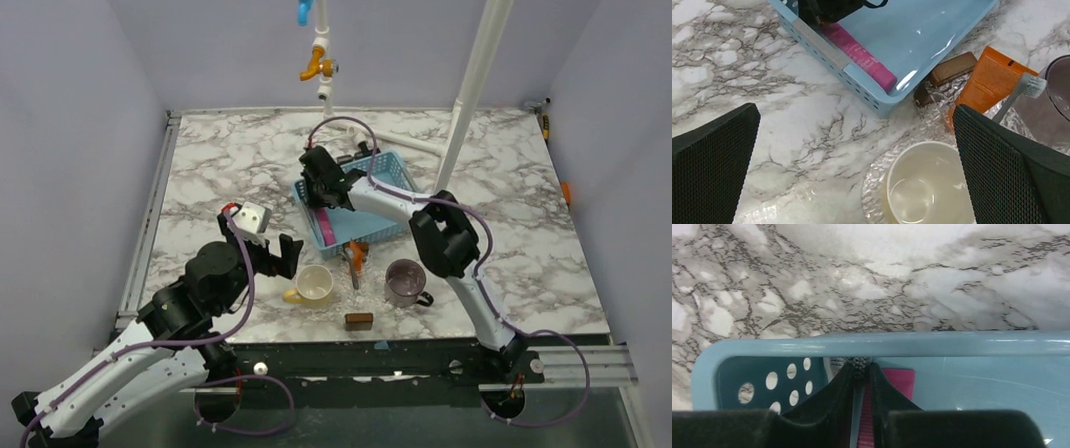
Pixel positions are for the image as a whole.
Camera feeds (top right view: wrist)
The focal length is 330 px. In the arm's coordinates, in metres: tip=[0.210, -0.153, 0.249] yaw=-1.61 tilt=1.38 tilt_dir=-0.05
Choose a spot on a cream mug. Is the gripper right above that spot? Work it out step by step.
Cream mug: at (925, 204)
Going straight down, the gripper lands at: (844, 192)
Error right in the picture ~ 0.089 m
Error up in the picture ~ -0.013 m
Picture right, in the arm's axes = (cos(yaw), sin(yaw)) = (cos(-1.61), sin(-1.61)) = (-0.039, -0.999)
Picture up, in the arm's axes = (-sin(yaw), cos(yaw)) = (0.999, -0.039)
Move = error right * picture right + error up * picture up = 0.089 * (-0.039, -0.999) + (-0.013) * (0.999, -0.039) = (-0.016, -0.088) m
New position = tip + move = (0.210, -0.153) + (-0.016, -0.088) = (0.194, -0.241) m
Distance to move = sqrt((-0.016)**2 + (-0.088)**2) = 0.089 m
Lined up (within 0.02 m)? 0.089 >= 0.02, so no
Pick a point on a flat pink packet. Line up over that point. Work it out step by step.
Flat pink packet: at (861, 57)
Going straight down, the gripper lands at: (844, 192)
Error right in the picture ~ 0.015 m
Error up in the picture ~ 0.156 m
Picture right, in the arm's axes = (cos(yaw), sin(yaw)) = (cos(-1.61), sin(-1.61)) = (-0.039, -0.999)
Picture up, in the arm's axes = (-sin(yaw), cos(yaw)) = (0.999, -0.039)
Move = error right * picture right + error up * picture up = 0.015 * (-0.039, -0.999) + 0.156 * (0.999, -0.039) = (0.155, -0.021) m
New position = tip + move = (0.210, -0.153) + (0.155, -0.021) = (0.365, -0.174) m
Distance to move = sqrt(0.155**2 + (-0.021)**2) = 0.156 m
Lined up before moving (within 0.02 m)? 0.156 >= 0.02, so no
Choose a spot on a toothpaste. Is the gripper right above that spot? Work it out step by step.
Toothpaste: at (992, 85)
Going straight down, the gripper lands at: (844, 192)
Error right in the picture ~ 0.124 m
Error up in the picture ~ 0.072 m
Picture right, in the arm's axes = (cos(yaw), sin(yaw)) = (cos(-1.61), sin(-1.61)) = (-0.039, -0.999)
Picture up, in the arm's axes = (-sin(yaw), cos(yaw)) = (0.999, -0.039)
Move = error right * picture right + error up * picture up = 0.124 * (-0.039, -0.999) + 0.072 * (0.999, -0.039) = (0.067, -0.127) m
New position = tip + move = (0.210, -0.153) + (0.067, -0.127) = (0.277, -0.280) m
Distance to move = sqrt(0.067**2 + (-0.127)**2) = 0.144 m
Lined up (within 0.02 m)? 0.144 >= 0.02, so no
